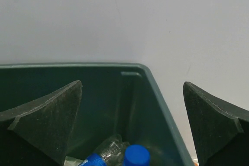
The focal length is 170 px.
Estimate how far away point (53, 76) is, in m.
0.28
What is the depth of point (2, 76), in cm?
25.9
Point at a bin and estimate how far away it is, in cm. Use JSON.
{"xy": [147, 88], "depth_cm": 27.2}
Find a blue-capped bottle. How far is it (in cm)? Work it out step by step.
Pixel: (136, 156)
Edges: (124, 155), (149, 155)
Size in pixels = 149 - 124 = 25 px
Real size ~ 3.1 cm
Depth = focal length * real size / size in pixels = 170 * 3.1 / 25 = 21.1 cm
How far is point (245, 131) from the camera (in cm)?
6.3
